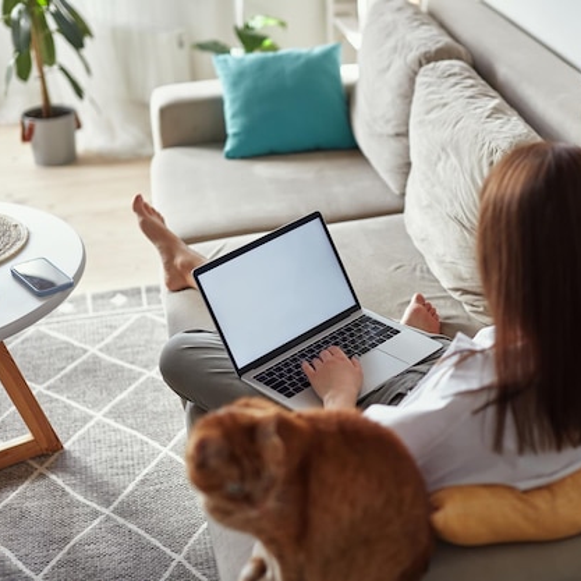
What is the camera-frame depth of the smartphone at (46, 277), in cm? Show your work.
Edges: (10, 268), (74, 285)
Physical span parallel to the image plane ≈ 13.5 cm
Span in pixels = √((74 − 10)² + (285 − 268)²) = 66 px
Focal length ≈ 940 px
Distance = focal length × physical span / span in pixels = 940 × 13.5 / 66 = 192.3 cm
